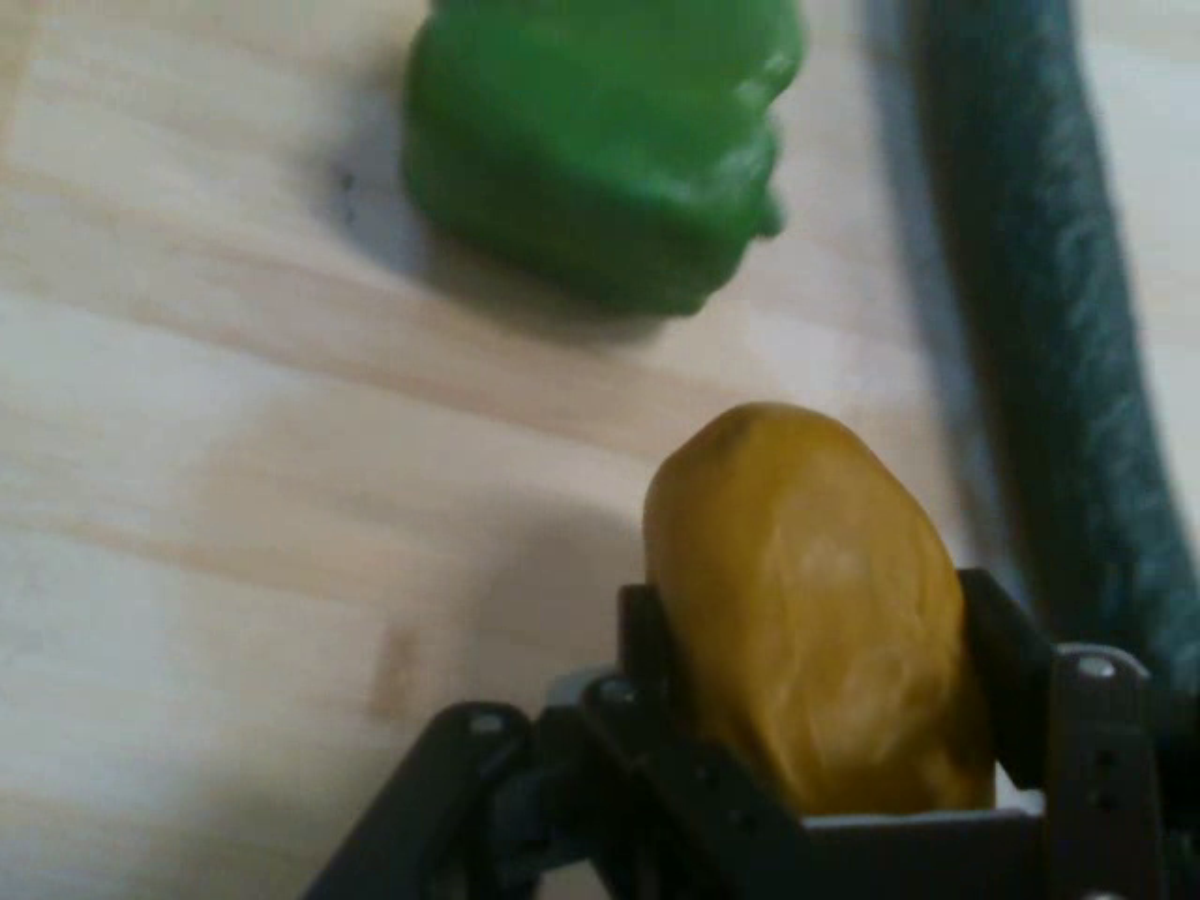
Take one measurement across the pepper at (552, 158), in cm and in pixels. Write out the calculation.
True size ≈ 8.0 cm
Opposite edges: (402, 158), (779, 158)
Apparent size = 779 - 402 = 377 px
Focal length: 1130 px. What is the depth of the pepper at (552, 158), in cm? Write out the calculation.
Depth = focal length × true size / apparent size = 1130 × 8.0 / 377 = 24.0 cm
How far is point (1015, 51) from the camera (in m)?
0.281
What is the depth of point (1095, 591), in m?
0.248
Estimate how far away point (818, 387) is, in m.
0.277
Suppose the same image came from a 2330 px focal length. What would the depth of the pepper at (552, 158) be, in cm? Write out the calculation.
Depth = focal length × true size / apparent size = 2330 × 8.0 / 377 = 49.4 cm
